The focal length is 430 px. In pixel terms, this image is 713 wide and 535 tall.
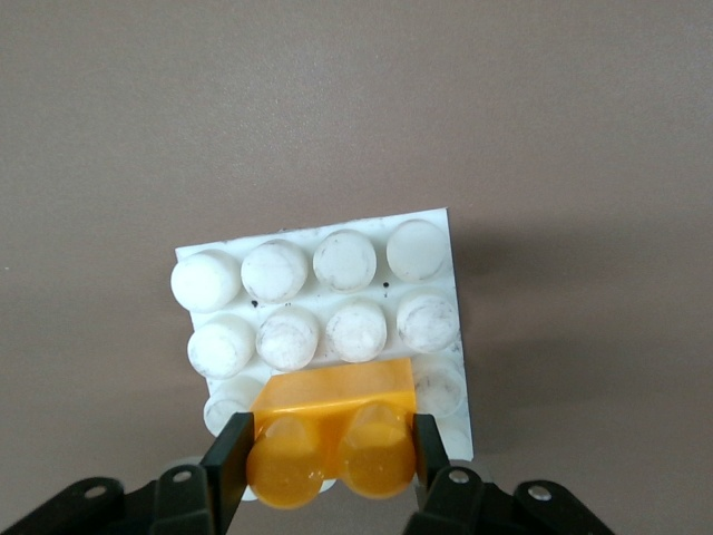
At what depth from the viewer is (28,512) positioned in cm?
23.6

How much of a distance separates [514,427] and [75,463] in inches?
9.16

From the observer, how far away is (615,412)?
215mm

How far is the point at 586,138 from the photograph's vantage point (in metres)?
0.189

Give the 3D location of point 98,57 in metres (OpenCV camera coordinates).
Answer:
(-0.114, -0.094, 0.187)

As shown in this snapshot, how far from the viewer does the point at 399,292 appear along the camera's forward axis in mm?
199

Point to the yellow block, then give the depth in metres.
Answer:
(333, 437), 0.157 metres

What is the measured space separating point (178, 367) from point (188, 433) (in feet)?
0.121

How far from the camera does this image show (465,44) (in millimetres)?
183

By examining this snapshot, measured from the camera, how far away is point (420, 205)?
0.647 ft

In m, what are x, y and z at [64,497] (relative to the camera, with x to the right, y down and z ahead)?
(-0.071, 0.054, 0.102)

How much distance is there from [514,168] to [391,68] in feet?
0.229

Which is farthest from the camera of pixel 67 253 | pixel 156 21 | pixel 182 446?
pixel 182 446

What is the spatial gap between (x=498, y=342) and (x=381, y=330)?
6.2 centimetres

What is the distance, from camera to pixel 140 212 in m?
0.201

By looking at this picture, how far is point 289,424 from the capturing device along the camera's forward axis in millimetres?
150

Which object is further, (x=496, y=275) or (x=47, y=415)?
(x=47, y=415)

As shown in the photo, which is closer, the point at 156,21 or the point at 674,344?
the point at 156,21
